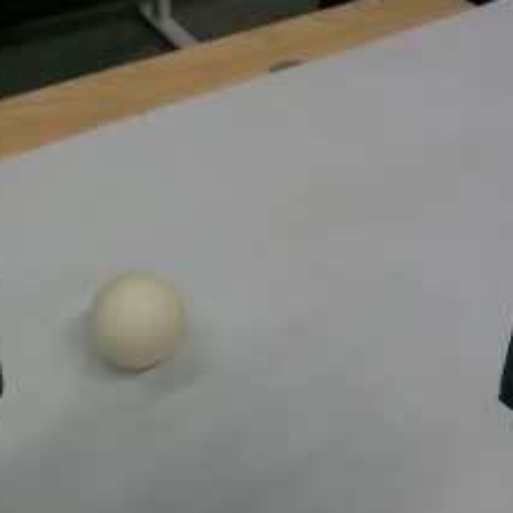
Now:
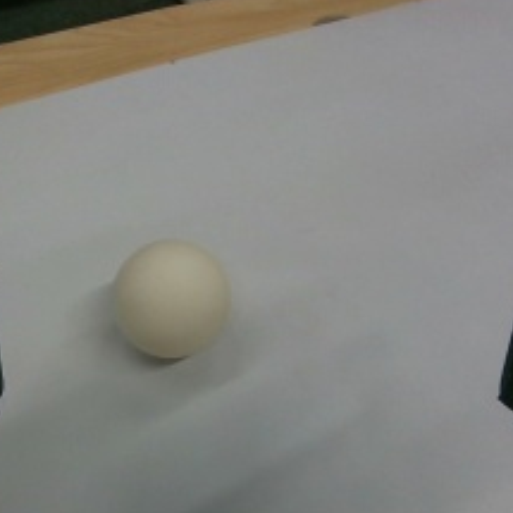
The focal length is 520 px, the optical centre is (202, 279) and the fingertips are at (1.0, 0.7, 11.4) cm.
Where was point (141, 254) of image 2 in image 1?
[111, 284]
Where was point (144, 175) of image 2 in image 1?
[117, 216]
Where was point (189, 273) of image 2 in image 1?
[151, 297]
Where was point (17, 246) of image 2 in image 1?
[7, 283]
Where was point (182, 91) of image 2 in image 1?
[150, 140]
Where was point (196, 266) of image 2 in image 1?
[157, 291]
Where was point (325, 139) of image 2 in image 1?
[277, 176]
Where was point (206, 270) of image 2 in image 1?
[165, 294]
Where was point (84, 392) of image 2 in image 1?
[68, 402]
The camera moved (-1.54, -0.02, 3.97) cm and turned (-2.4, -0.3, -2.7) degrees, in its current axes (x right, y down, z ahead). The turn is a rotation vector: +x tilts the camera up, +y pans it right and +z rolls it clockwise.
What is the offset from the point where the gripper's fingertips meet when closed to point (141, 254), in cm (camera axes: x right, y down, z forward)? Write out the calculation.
Same point in image 1: (111, 284)
Lens distortion: small
Corrected for the turn = (111, 284) rotated by (2.4, 0.3, 2.7) degrees = (114, 258)
Shift in x = 114 - 141 = -27 px
Pixels from centre = 114 - 202 = -88 px
Depth = (focal length * move right - pixels from centre * move ahead) / shift = (520 * (-1.54) - (-88) * 3.97) / (-27) = (-800.8 - (-349.36)) / (-27) = -451.44 / (-27) = 16.7 cm
Right of the camera = (x - centre x) * depth / focal length = (141 - 202) * 16.7 / 520 = -2.0 cm
Down from the camera = (y - centre y) * depth / focal length = (254 - 279) * 16.7 / 520 = -0.8 cm
Offset = (right, down, depth) - fingertips = (-2.0, -0.8, 16.7) - (1.0, 0.7, 11.4) = (-3.0, -1.5, 5.3) cm
Is that point where the fingertips would close? no
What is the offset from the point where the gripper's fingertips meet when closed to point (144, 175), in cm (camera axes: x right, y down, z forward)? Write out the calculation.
Same point in image 1: (117, 216)
Lens distortion: small
Corrected for the turn = (117, 216) rotated by (2.4, 0.3, 2.7) degrees = (123, 190)
Shift in x = 123 - 144 = -21 px
Pixels from centre = 123 - 202 = -79 px
Depth = (focal length * move right - pixels from centre * move ahead) / shift = (520 * (-1.54) - (-79) * 3.97) / (-21) = (-800.8 - (-313.63)) / (-21) = -487.17 / (-21) = 23.2 cm
Right of the camera = (x - centre x) * depth / focal length = (144 - 202) * 23.2 / 520 = -2.6 cm
Down from the camera = (y - centre y) * depth / focal length = (175 - 279) * 23.2 / 520 = -4.6 cm
Offset = (right, down, depth) - fingertips = (-2.6, -4.6, 23.2) - (1.0, 0.7, 11.4) = (-3.6, -5.3, 11.8) cm
Is that point where the fingertips would close? no
